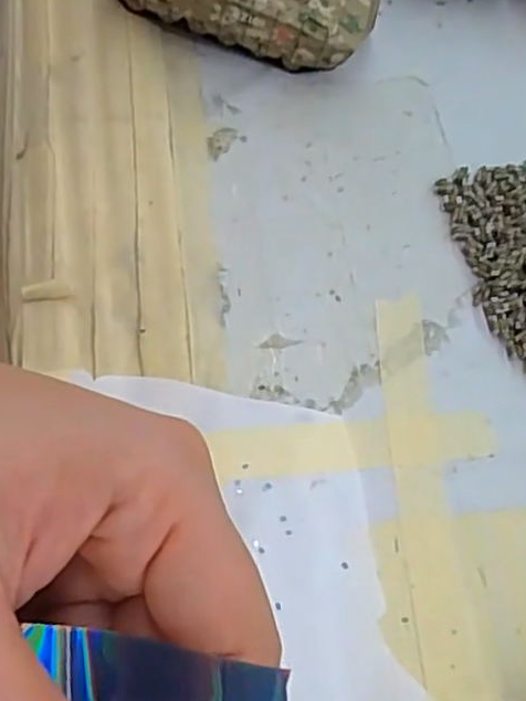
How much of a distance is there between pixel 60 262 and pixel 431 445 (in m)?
0.12

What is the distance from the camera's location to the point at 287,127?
26.6 centimetres

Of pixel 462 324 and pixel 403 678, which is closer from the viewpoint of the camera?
pixel 403 678

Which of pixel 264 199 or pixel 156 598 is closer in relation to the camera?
pixel 156 598

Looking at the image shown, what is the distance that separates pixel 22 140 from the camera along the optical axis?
9.59 inches

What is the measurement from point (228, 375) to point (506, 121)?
5.88 inches

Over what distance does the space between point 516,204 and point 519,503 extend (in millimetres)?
102

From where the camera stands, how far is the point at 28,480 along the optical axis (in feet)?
0.41

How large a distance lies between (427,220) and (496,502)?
99 mm

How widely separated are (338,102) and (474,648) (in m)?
0.19

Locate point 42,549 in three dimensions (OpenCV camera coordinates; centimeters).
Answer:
(-4.0, 3.6, 12.7)

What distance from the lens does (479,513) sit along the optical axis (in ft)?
0.69

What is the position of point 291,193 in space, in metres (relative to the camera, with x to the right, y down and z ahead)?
(0.009, -0.052, 0.253)

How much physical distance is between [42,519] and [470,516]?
0.424ft

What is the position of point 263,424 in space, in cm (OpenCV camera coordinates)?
(0.0, 2.2, 21.3)

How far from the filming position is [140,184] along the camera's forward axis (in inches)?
9.31

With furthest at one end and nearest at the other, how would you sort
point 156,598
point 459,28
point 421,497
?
point 459,28
point 421,497
point 156,598

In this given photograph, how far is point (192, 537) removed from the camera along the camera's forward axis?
13.1cm

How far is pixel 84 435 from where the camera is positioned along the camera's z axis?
0.427 feet

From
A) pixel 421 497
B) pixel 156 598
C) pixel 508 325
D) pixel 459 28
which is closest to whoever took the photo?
pixel 156 598

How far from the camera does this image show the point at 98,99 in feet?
0.82

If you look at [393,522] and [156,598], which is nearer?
[156,598]

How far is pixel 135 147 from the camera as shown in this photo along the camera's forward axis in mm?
243
